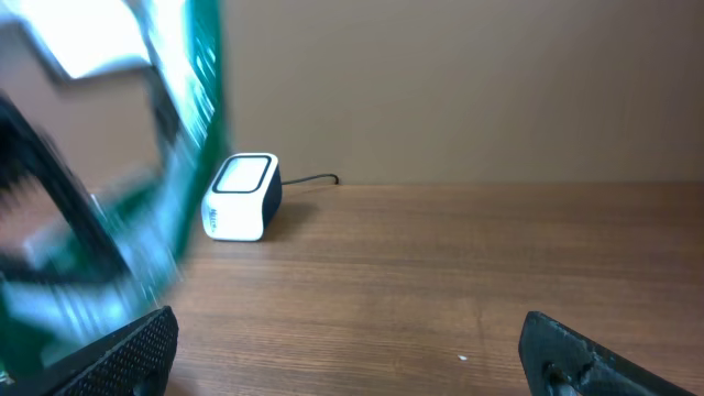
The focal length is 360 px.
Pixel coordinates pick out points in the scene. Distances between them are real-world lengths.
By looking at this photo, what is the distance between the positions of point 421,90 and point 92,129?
22.15 inches

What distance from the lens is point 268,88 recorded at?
0.589 metres

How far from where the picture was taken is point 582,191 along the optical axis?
55.6cm

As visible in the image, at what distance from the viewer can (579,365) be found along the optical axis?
0.234 ft

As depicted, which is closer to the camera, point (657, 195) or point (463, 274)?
point (463, 274)

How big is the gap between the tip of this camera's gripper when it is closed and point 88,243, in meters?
0.126

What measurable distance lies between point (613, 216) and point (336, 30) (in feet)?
1.558

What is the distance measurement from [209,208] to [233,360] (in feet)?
0.743

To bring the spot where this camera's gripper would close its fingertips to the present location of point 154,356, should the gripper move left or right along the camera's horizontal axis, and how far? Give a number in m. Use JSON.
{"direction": "left", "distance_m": 0.046}

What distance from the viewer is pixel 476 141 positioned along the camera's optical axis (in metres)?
0.582

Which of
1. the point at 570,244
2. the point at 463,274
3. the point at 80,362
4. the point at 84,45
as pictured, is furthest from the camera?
the point at 570,244

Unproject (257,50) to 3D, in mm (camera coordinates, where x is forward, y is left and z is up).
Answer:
(562, 144, 232)

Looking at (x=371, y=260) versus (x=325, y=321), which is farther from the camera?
(x=371, y=260)

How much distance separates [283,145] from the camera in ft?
2.073

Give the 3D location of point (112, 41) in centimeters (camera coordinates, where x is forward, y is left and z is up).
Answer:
(15.0, 10.1, 6.6)

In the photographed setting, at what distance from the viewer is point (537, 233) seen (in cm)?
45.8

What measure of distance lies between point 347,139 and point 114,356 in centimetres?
55.8

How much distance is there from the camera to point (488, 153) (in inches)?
23.19

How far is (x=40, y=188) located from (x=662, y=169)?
753 millimetres

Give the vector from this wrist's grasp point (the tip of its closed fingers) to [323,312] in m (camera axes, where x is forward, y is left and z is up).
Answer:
(0.261, 0.025, -0.081)

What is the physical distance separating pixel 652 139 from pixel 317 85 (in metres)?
0.528

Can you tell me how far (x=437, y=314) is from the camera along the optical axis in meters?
0.344

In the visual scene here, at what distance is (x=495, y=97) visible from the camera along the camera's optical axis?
548 mm

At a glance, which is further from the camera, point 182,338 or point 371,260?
point 371,260

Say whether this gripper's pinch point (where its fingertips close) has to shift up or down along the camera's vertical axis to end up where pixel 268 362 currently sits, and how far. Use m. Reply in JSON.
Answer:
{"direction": "down", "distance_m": 0.108}

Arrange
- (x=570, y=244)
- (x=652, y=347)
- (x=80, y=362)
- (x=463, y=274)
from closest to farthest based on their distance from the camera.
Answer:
(x=80, y=362), (x=652, y=347), (x=463, y=274), (x=570, y=244)

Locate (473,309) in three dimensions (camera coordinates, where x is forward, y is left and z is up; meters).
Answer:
(0.346, -0.121, -0.110)
